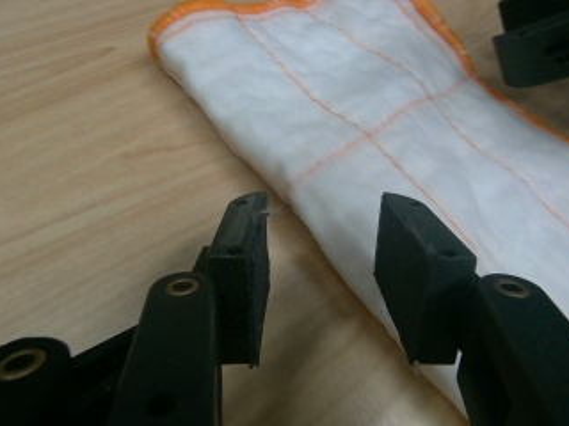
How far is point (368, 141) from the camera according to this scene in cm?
13.8

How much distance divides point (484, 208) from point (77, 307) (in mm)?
137

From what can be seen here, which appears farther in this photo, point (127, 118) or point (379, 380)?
point (127, 118)

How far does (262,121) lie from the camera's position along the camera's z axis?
0.14 meters

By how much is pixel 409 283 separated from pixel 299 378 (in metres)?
0.05

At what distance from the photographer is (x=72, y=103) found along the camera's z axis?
15.0 centimetres

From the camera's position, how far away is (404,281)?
0.08m

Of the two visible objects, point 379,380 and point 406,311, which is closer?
point 406,311

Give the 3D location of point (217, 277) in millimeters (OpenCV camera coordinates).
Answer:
(-13, 13, 75)

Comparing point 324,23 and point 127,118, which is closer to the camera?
point 127,118

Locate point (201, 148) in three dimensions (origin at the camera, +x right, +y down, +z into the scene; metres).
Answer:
(-0.031, -0.025, 0.147)

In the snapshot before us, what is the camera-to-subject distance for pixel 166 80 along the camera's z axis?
0.16 metres

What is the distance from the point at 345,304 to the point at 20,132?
131 mm

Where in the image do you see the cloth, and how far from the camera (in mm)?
(447, 149), 148 mm

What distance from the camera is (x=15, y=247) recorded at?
4.63 inches

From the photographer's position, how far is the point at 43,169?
0.437 feet

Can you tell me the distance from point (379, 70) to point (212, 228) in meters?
0.10

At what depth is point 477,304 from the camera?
0.07 m
